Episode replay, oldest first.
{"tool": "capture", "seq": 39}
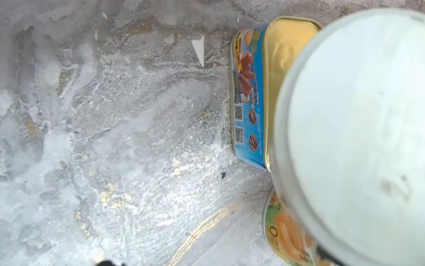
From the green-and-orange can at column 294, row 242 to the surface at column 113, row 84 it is 16 cm.
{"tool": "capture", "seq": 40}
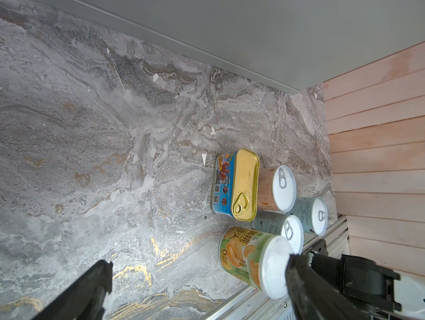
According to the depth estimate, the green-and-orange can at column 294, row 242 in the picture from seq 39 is 25 cm from the camera.
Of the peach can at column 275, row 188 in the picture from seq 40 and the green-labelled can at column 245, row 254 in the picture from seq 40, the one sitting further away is the peach can.
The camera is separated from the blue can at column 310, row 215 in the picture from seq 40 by 38 cm.
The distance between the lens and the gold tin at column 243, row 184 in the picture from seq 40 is 27 cm.
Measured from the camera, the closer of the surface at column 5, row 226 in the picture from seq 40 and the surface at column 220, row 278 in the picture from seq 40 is the surface at column 5, row 226 in the picture from seq 40.
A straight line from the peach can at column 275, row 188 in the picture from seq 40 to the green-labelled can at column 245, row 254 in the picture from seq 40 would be 11 cm long.
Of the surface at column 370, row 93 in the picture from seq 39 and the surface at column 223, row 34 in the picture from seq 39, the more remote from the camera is the surface at column 223, row 34 in the picture from seq 39.
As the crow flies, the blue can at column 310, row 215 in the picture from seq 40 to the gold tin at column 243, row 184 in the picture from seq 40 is 20 cm.
